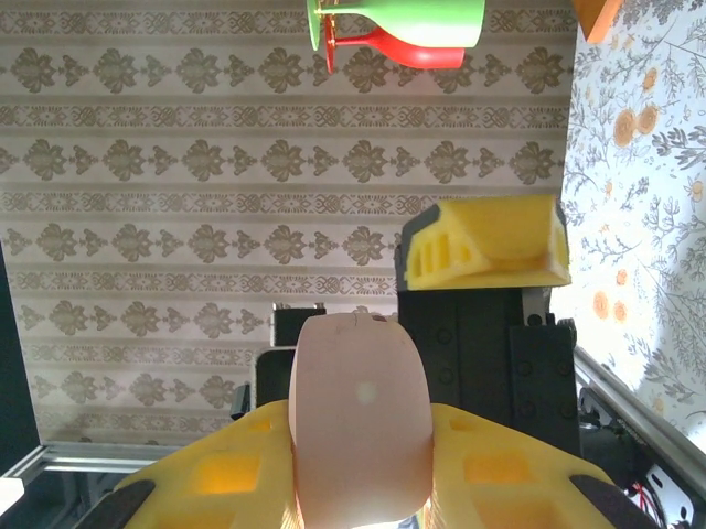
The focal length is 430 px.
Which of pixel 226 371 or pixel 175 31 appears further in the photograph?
pixel 226 371

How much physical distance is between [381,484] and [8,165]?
915 mm

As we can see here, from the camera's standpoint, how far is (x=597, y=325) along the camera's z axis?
0.520 metres

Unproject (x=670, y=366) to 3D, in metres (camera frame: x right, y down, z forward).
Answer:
(0.288, 0.094, 0.390)

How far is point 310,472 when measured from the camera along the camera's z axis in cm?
7.2

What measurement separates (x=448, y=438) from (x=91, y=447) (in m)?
0.998

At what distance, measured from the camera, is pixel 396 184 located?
717mm

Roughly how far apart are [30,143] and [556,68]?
87.3 cm

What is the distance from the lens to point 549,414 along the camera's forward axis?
6.39 inches

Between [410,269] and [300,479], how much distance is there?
9.7cm

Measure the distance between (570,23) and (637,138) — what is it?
31.6cm

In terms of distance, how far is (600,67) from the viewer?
20.34 inches

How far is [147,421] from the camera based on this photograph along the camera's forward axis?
832 mm

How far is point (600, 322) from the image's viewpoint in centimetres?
51.1

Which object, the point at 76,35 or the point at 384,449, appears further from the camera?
the point at 76,35

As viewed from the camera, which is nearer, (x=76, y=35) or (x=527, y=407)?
(x=527, y=407)

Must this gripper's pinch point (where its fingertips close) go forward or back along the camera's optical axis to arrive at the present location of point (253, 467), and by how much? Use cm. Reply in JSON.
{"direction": "back", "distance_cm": 2.4}

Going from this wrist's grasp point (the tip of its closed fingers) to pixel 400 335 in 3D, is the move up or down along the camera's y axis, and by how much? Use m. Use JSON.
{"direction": "up", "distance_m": 0.021}

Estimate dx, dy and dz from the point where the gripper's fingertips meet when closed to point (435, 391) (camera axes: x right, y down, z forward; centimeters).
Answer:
(3.1, 1.6, 8.1)

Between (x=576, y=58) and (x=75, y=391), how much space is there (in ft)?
3.352

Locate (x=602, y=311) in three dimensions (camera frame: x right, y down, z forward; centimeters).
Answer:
(29.2, 5.6, 50.6)

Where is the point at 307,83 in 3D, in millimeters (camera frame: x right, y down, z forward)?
(-79, -291, 689)

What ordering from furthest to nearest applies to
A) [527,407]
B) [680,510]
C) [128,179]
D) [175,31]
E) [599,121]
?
[128,179] → [175,31] → [599,121] → [680,510] → [527,407]

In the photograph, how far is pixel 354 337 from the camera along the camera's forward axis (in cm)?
8.6

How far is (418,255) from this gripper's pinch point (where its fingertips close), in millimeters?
71

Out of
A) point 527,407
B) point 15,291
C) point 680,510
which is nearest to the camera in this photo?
point 527,407

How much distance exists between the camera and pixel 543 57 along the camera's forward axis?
2.177 feet
